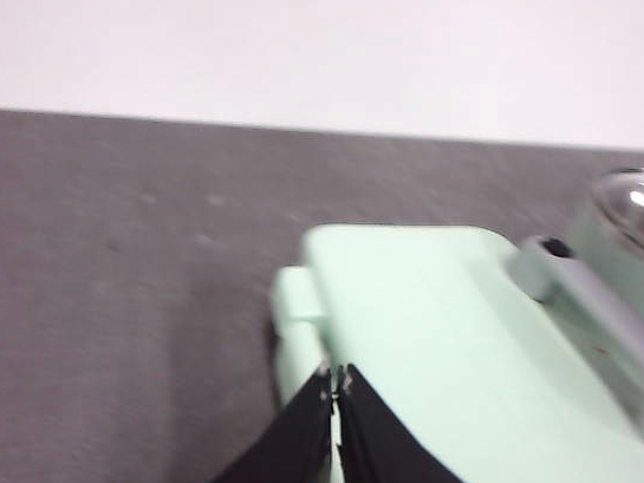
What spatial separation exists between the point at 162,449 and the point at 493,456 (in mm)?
188

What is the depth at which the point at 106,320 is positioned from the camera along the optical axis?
0.392 m

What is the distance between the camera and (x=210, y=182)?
585 mm

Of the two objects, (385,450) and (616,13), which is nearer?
(385,450)

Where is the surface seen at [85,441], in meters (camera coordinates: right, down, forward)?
(-0.136, 0.115, 0.311)

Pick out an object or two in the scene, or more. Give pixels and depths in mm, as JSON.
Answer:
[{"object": "grey table", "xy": [103, 325], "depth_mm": 388}]

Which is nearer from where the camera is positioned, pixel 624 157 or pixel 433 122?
pixel 433 122

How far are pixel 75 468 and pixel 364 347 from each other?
0.173 metres

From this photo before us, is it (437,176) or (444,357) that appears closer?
(444,357)

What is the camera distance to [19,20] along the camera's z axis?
23.58 inches

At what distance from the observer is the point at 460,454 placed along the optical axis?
23.7 cm

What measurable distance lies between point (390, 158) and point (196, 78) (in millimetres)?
266

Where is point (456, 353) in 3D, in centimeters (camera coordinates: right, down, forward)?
(7.4, 6.1, 29.0)

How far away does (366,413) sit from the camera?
0.094 meters

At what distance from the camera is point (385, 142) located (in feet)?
2.492

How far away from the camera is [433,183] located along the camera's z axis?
0.676m

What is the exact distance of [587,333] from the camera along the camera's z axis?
1.000 feet

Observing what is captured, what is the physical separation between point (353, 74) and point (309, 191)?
0.699 ft
